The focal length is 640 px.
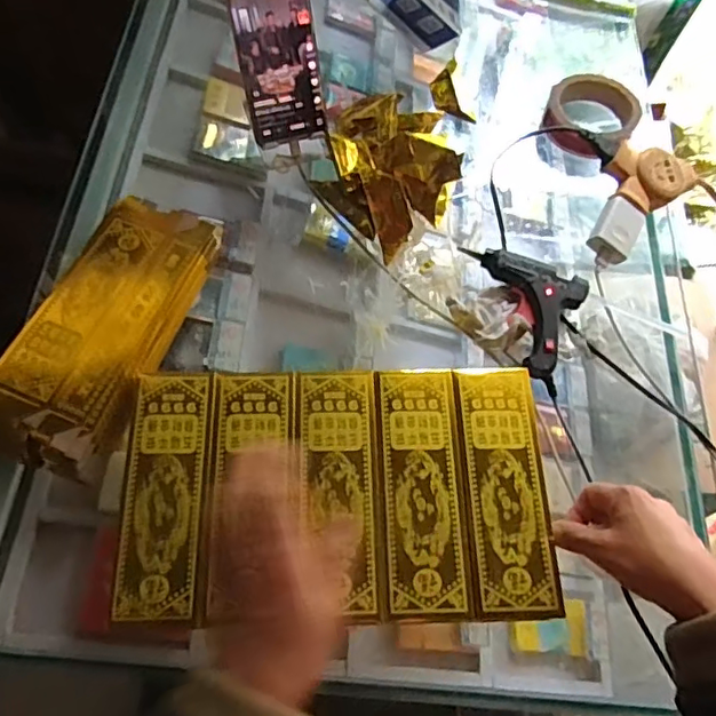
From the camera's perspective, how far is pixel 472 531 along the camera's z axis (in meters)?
0.480

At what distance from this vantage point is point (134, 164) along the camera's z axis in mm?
700

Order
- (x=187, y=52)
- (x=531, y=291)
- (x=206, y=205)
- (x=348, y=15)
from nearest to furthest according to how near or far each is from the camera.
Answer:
(x=531, y=291)
(x=206, y=205)
(x=187, y=52)
(x=348, y=15)

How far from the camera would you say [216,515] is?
47.5 cm

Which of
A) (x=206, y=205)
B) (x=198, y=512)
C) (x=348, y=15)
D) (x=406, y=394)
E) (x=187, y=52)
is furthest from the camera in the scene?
(x=348, y=15)

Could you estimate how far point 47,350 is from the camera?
21.15 inches

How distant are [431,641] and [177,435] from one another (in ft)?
1.020

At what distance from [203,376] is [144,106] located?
38.4 centimetres

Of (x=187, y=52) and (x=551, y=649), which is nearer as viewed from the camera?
(x=551, y=649)

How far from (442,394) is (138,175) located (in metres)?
0.419

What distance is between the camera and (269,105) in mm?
619

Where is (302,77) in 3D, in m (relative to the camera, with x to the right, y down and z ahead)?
(-0.053, -0.270, 0.615)

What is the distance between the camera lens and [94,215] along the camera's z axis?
648 millimetres

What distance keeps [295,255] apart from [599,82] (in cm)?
37.7

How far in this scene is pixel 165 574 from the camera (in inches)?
18.01

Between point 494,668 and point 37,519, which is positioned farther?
point 494,668

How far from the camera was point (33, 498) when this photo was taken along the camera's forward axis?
0.532 m

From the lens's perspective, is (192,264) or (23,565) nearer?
(23,565)

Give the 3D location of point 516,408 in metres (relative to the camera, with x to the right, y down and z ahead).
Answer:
(0.130, 0.042, 0.527)

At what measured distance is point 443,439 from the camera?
1.675ft

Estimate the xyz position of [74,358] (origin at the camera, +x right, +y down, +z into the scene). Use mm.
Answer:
(-237, 0, 536)

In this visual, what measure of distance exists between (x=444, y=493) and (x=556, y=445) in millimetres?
310

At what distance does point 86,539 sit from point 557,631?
459 millimetres
